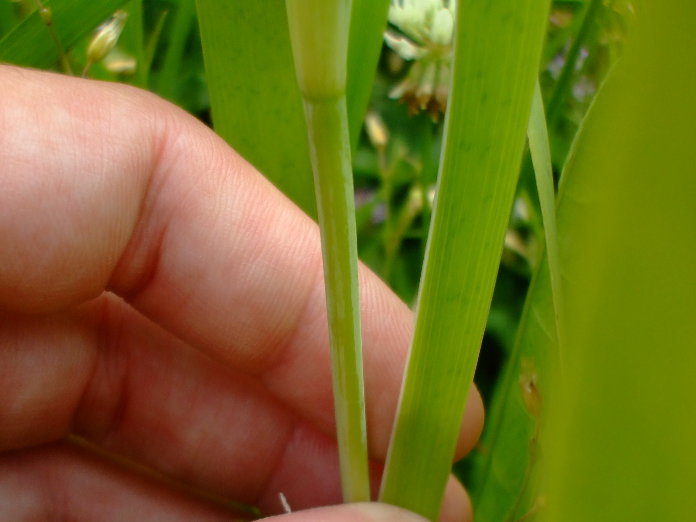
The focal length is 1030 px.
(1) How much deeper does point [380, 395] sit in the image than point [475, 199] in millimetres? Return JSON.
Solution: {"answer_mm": 52}
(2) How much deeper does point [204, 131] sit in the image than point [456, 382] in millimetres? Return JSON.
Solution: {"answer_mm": 34}
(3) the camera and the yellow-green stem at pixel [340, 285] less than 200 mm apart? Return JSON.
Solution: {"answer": true}
